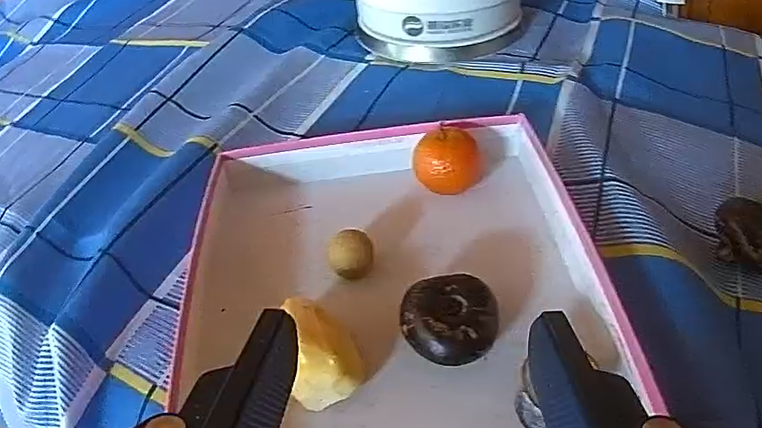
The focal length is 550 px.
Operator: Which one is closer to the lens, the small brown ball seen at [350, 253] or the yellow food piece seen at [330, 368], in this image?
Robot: The yellow food piece
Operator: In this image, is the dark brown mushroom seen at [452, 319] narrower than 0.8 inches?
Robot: No
